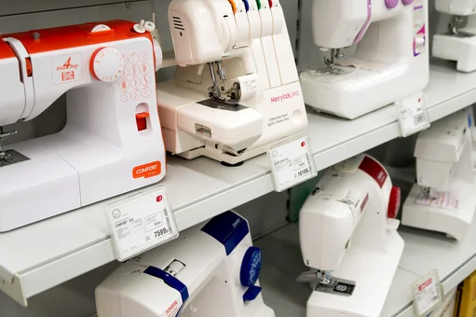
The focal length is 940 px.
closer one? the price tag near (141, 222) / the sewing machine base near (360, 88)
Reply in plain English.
Between the price tag near (141, 222) and the sewing machine base near (360, 88), the one closer to the camera is the price tag.
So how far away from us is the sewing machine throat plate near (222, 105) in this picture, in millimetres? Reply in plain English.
From the lens, the sewing machine throat plate near (222, 105) is about 1565 mm away.
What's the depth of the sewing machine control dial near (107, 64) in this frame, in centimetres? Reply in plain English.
Relative to the camera, the sewing machine control dial near (107, 64) sits at a depth of 139.9 cm.
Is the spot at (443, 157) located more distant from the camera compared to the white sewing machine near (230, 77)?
Yes
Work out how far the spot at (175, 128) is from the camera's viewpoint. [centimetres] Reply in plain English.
Measured from the camera, the spot at (175, 128) is 156.8 cm away.
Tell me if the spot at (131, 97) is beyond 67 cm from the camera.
Yes
